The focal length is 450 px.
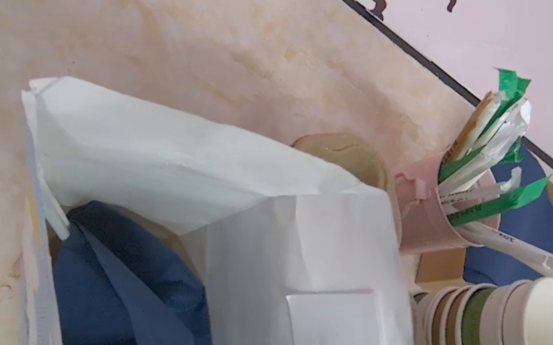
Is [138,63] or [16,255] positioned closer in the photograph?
[16,255]

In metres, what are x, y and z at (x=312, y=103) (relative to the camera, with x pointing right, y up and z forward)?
(0.034, 0.072, 0.564)

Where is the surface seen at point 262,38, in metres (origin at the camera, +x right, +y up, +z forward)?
(-0.023, 0.141, 0.544)

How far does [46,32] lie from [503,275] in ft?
1.774

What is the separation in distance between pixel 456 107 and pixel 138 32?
0.480 meters

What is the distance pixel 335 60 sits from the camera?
0.609 metres

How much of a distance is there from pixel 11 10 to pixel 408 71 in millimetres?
511

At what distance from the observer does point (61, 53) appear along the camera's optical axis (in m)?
0.390

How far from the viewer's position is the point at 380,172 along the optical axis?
40.7 cm

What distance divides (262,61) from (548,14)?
1.294ft

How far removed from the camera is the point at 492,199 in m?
0.408

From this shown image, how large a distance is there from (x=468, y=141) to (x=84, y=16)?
0.359m

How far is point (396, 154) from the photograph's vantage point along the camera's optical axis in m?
0.629

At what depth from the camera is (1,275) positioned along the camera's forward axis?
0.309 m

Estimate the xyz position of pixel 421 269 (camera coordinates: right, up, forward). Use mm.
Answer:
(169, -115, 598)

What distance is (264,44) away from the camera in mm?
544

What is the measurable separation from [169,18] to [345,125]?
242mm

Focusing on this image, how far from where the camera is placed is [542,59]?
75.6 cm

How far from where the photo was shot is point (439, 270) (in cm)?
57.9
